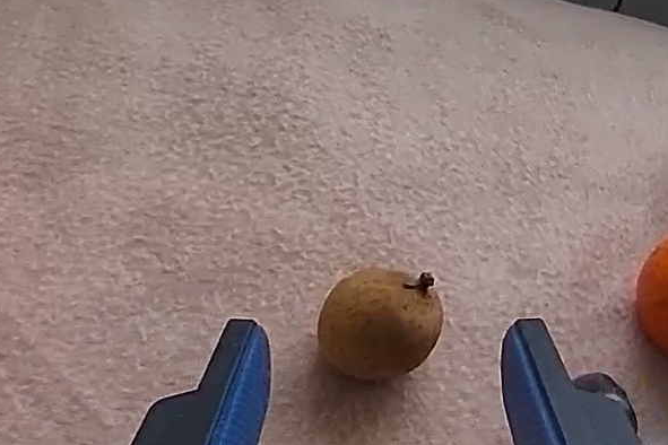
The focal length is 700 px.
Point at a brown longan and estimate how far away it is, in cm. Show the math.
Position in the image: (381, 324)
Edge pixels: (317, 319), (441, 330)
Size in pixels = sqrt((441 - 317)^2 + (330 - 319)^2) = 124 px
Real size: about 2.9 cm
Depth = focal length * real size / size in pixels = 700 * 2.9 / 124 = 16.4 cm
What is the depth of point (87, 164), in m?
0.180
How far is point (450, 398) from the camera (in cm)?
16.7
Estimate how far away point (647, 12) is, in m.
0.505
